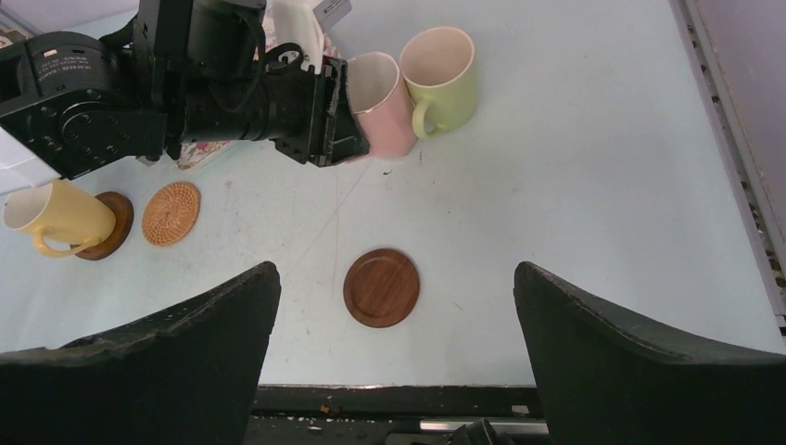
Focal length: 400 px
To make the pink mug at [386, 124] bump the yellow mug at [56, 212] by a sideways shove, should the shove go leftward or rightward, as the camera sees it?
leftward
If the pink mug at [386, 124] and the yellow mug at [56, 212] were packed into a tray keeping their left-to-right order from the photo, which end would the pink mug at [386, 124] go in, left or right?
right
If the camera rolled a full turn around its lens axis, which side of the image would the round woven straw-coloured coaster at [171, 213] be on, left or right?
left
